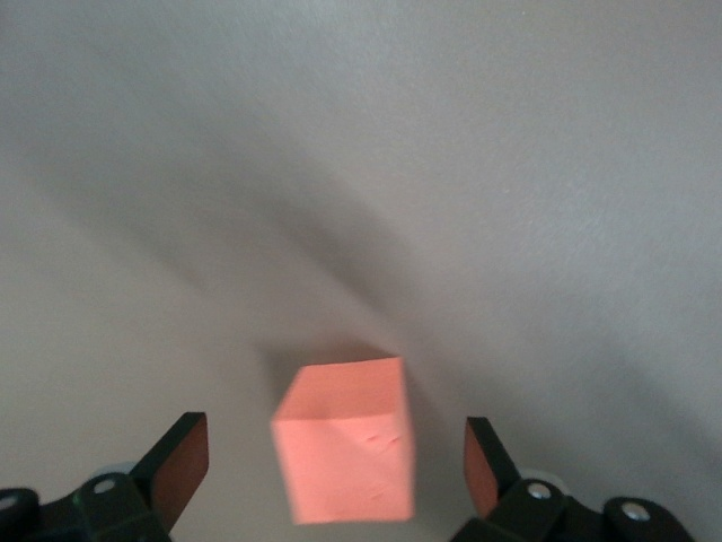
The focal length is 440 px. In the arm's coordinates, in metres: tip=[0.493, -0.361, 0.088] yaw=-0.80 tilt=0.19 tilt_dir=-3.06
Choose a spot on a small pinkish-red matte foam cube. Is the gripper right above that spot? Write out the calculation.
Small pinkish-red matte foam cube: at (342, 424)
Going straight down, the gripper lands at: (366, 343)
Gap right in the picture ≈ -0.004 m
Gap up in the picture ≈ -0.016 m
Picture right, in the arm's axes = (cos(yaw), sin(yaw)) = (cos(-0.80), sin(-0.80)) = (0.697, -0.717)
Picture up, in the arm's axes = (-sin(yaw), cos(yaw)) = (0.717, 0.697)
Move = gap right × picture right + gap up × picture up = -0.004 × (0.697, -0.717) + (-0.016) × (0.717, 0.697) = (-0.014, -0.008) m
Goal = tip + move = (0.493, -0.361) + (-0.014, -0.008) = (0.479, -0.369) m
Distance to move = √((-0.014)² + (-0.008)²) = 0.016 m
Lined up (within 0.02 m)? 0.016 < 0.02, so yes
